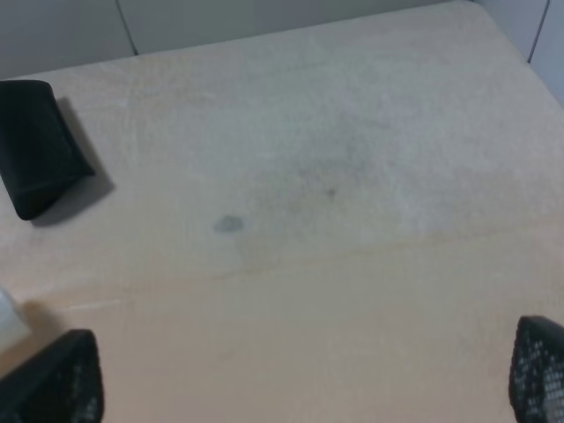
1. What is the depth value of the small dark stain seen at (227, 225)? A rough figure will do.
18 inches
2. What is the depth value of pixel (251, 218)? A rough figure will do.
18 inches
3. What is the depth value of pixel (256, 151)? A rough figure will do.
21 inches
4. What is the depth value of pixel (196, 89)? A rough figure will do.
24 inches
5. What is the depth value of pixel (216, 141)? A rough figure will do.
21 inches
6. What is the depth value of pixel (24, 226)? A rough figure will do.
19 inches
